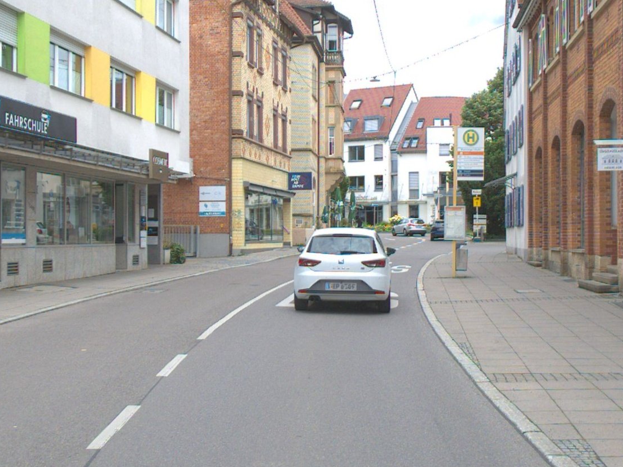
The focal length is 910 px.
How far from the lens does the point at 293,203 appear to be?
5541 centimetres

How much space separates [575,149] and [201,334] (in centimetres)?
1407

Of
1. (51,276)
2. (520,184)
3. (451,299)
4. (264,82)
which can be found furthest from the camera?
(264,82)

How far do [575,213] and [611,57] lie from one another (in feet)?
17.8

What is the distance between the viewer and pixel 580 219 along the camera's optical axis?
77.5 feet

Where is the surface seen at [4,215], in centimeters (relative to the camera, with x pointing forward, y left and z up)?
(1990, 673, 38)

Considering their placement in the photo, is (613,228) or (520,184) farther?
(520,184)

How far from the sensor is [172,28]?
104ft

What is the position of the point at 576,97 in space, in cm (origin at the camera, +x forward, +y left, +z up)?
(2308, -670, 328)

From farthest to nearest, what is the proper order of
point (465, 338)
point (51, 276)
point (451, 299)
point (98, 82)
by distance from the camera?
point (98, 82) → point (51, 276) → point (451, 299) → point (465, 338)

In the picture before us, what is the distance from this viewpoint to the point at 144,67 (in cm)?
2817

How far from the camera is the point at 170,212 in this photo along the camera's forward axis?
40186mm

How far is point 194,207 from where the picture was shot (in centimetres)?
3998

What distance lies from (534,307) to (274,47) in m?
31.7

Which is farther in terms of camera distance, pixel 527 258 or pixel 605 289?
pixel 527 258

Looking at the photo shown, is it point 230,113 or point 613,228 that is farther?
point 230,113

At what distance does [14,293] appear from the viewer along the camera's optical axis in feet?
62.0

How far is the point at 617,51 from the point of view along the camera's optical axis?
18698mm

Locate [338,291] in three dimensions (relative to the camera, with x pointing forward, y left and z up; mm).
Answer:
(15312, -457, -921)

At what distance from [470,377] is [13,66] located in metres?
14.9

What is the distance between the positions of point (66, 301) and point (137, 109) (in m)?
11.5

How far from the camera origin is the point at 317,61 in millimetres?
58716

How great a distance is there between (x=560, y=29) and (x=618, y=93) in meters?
6.96
